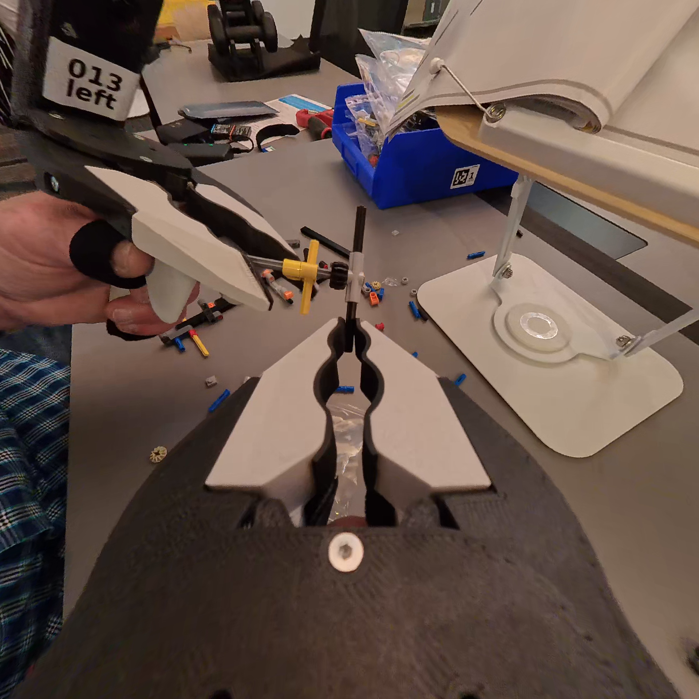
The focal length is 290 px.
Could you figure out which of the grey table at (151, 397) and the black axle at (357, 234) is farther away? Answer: The grey table.
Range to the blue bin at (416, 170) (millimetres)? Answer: 407 mm.
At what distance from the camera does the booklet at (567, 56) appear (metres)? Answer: 0.156 m.
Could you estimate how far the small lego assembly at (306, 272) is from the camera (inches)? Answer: 5.6 in.
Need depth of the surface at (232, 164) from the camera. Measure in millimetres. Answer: 541 mm.
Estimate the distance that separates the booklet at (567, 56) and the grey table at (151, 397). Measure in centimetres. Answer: 37.9 cm.
